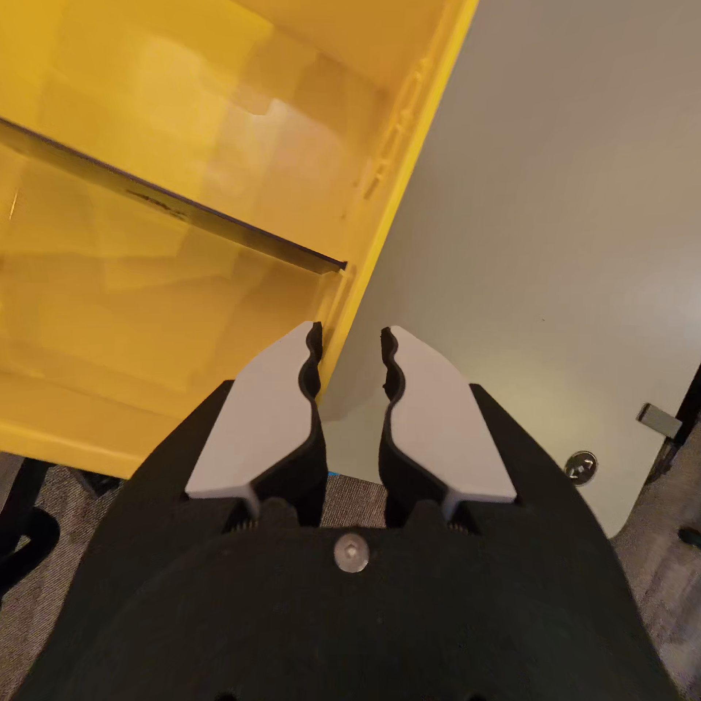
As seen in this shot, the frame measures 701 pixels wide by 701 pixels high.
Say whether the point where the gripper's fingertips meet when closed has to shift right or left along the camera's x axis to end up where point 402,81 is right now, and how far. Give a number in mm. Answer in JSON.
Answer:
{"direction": "right", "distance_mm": 32}

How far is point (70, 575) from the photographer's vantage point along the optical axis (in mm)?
895

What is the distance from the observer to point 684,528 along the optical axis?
127.2 centimetres

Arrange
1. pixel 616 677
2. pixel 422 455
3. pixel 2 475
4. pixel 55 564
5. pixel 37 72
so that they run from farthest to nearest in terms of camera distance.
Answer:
pixel 55 564
pixel 2 475
pixel 37 72
pixel 422 455
pixel 616 677

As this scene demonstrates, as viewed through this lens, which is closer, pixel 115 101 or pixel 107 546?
pixel 107 546

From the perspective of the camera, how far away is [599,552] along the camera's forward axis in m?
0.05

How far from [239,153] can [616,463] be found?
406 mm

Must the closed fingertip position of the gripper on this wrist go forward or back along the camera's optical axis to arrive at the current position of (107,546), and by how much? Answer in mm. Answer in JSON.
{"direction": "back", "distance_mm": 90}

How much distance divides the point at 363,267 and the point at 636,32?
310 millimetres

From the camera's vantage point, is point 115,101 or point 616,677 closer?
point 616,677

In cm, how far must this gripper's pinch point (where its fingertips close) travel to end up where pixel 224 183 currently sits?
13.7

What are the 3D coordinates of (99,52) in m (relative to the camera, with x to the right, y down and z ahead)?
(-0.146, -0.173, 0.171)

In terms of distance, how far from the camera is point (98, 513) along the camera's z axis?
878 mm

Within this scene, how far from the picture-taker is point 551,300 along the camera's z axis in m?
0.24

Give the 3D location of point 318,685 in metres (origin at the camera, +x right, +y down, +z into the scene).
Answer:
(-0.004, 0.042, 0.037)

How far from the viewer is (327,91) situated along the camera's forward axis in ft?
0.63

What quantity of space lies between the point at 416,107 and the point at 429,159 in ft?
0.32

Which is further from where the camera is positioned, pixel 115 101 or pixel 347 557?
pixel 115 101

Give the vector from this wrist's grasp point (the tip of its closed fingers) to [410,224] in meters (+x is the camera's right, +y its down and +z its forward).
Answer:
(0.044, -0.083, 0.073)

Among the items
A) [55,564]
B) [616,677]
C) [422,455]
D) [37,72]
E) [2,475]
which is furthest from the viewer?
[55,564]

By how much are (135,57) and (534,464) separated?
0.28 metres

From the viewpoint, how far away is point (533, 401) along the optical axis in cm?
25.3

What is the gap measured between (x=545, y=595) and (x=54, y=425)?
22.0 cm

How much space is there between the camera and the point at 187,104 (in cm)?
18.2

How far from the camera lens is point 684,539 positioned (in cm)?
126.1

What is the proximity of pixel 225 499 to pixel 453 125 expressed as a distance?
26.4cm

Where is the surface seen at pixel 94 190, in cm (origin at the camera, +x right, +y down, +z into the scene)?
(-15.9, -9.9, 18.3)
